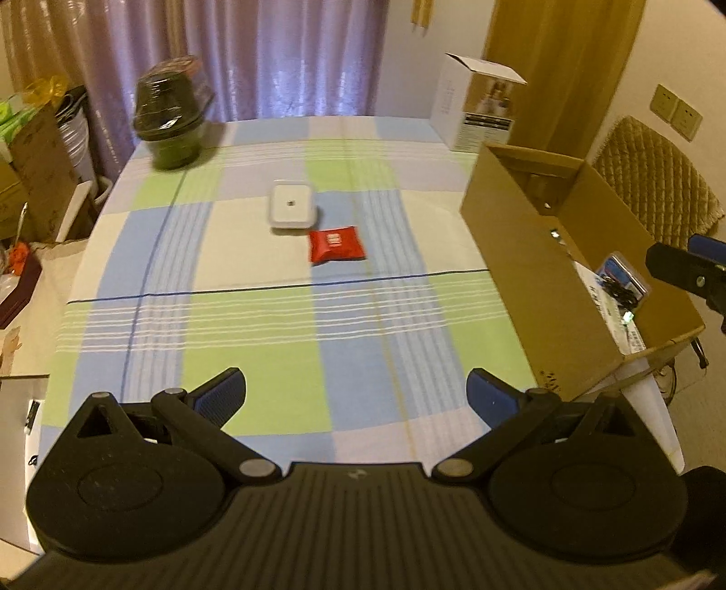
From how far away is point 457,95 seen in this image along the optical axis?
556mm

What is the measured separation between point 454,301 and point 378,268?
102 mm

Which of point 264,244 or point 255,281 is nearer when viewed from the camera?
point 255,281

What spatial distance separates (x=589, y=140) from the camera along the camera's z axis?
0.823 meters

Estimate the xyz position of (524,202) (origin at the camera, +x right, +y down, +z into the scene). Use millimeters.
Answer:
(185, -97, 335)

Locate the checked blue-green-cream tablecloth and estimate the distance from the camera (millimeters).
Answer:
[254, 336], 347 millimeters

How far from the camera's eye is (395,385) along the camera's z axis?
328 mm

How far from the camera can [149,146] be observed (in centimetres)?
45.8

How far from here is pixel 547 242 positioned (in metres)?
0.303

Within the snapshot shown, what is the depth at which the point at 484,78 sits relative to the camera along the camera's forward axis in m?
0.500

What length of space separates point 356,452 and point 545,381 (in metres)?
0.214

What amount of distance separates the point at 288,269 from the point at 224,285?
0.080 meters

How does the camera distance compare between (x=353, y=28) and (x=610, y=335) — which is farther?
(x=353, y=28)

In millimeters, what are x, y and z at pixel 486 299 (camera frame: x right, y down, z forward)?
(162, 12, 407)

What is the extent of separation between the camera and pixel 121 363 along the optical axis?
302 mm

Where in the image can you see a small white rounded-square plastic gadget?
(291, 210)

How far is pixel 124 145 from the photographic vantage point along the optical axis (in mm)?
1247

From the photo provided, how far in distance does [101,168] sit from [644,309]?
204.1 centimetres

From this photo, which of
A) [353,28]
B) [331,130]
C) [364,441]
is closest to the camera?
[364,441]
